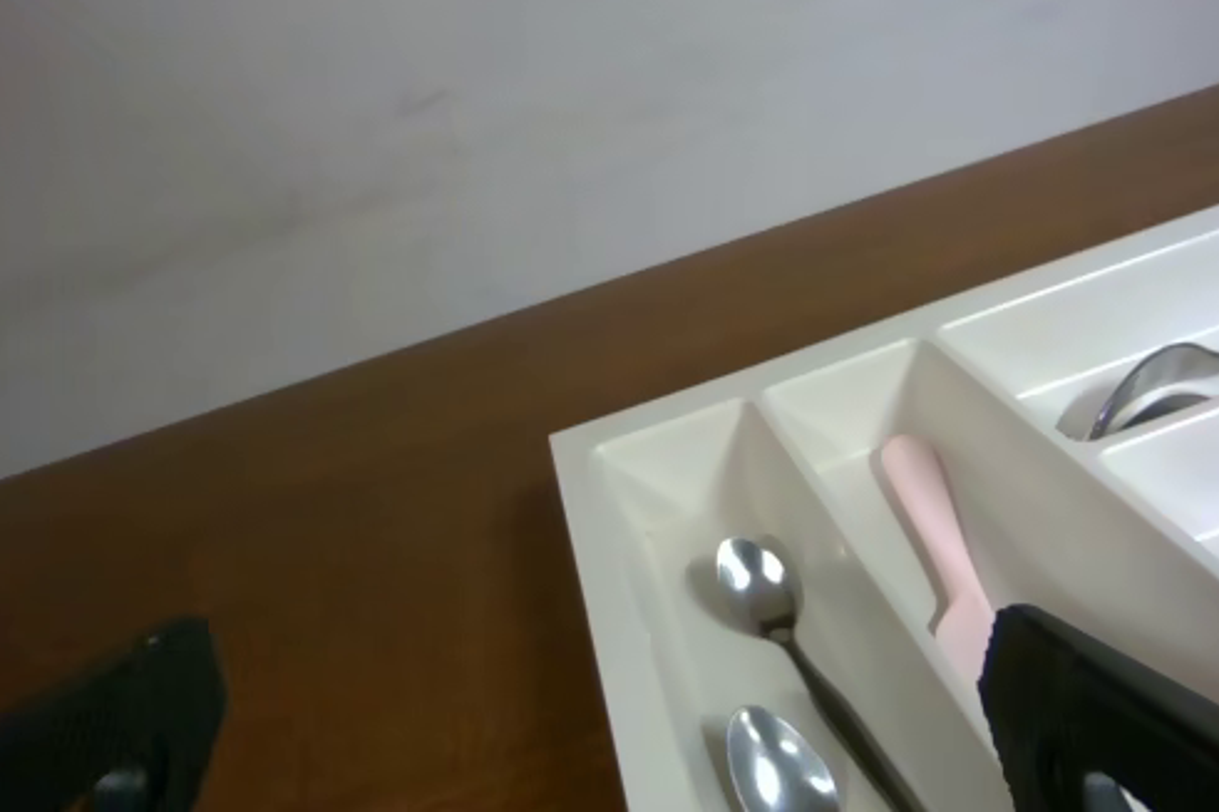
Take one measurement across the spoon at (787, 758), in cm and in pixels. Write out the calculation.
Actual size ≈ 2.7 cm
Edges: (728, 758), (820, 758)
Size in pixels = 820 - 728 = 92 px
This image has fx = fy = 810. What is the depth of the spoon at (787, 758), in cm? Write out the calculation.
Depth = focal length · actual size / size in pixels = 810 · 2.7 / 92 = 23.8 cm
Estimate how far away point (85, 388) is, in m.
0.60
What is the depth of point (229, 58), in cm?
52.1
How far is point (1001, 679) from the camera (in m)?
0.09
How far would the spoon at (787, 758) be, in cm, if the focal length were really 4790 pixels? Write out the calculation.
Depth = focal length · actual size / size in pixels = 4790 · 2.7 / 92 = 140.6 cm
